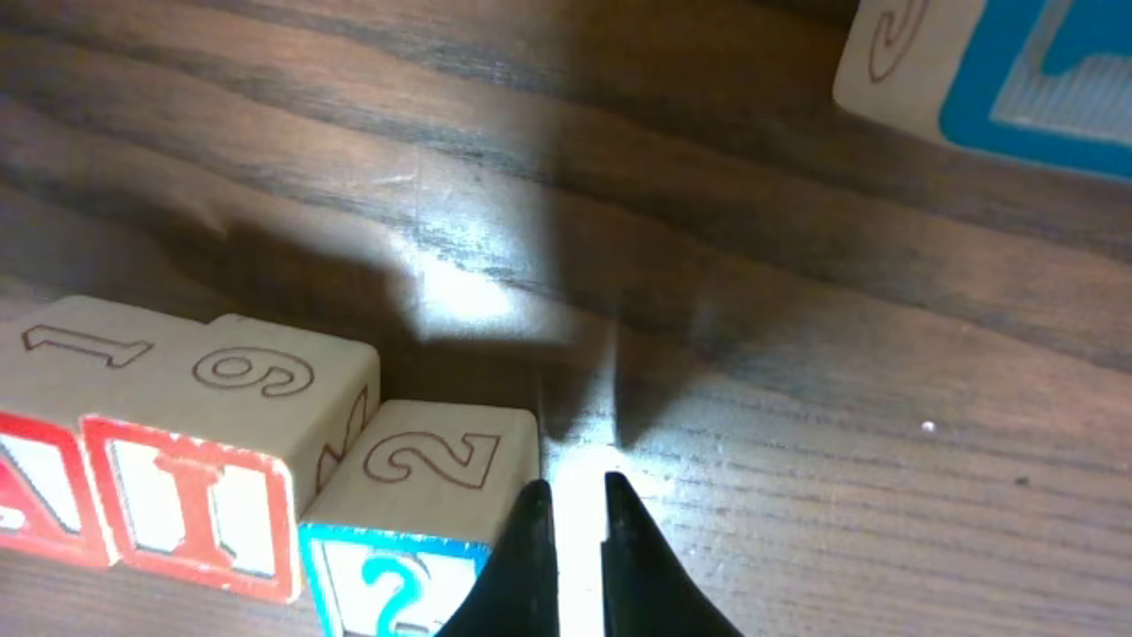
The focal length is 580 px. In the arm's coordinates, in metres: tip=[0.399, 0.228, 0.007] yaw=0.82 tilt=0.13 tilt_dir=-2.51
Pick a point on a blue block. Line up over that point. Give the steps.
Blue block: pixel (1009, 71)
Where the gripper would land: (569, 474)
Gap right in the picture ≈ 0.038 m
Gap up in the picture ≈ 0.069 m
Picture right, in the arm's axes = (cos(yaw), sin(yaw)) = (cos(0.82), sin(0.82)) = (0.682, 0.731)
Picture up, in the arm's axes = (-sin(yaw), cos(yaw)) = (-0.731, 0.682)
Move = gap right × picture right + gap up × picture up = 0.038 × (0.682, 0.731) + 0.069 × (-0.731, 0.682) = (-0.025, 0.075) m
Target = tip + move = (0.399, 0.228) + (-0.025, 0.075) = (0.374, 0.303) m
Length of the move = √((-0.025)² + 0.075²) = 0.079 m
Lined up before moving (within 0.02 m)? 0.079 ≥ 0.02, so no
